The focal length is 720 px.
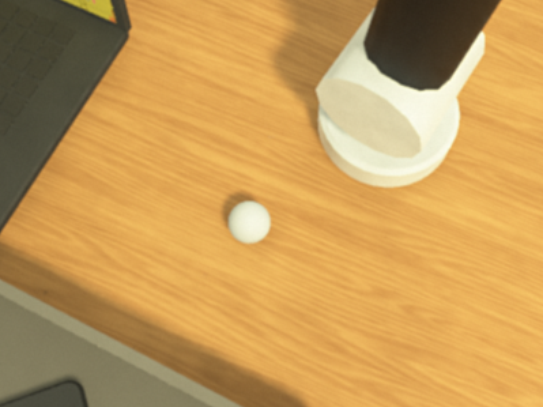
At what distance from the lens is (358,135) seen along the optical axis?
54.7 centimetres

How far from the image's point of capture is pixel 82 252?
1.935 ft

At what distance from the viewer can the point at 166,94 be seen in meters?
0.63

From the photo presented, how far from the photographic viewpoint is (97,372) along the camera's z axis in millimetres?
557

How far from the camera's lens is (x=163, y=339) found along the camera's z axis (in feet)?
1.86

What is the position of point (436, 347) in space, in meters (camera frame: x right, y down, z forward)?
(0.128, 0.111, 0.559)

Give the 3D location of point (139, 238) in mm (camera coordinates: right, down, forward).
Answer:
(-105, 28, 592)

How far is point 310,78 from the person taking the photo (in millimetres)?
634

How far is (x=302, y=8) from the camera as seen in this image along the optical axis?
2.156 ft

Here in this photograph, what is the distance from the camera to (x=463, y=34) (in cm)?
40.9

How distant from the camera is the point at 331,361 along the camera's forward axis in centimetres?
55.8
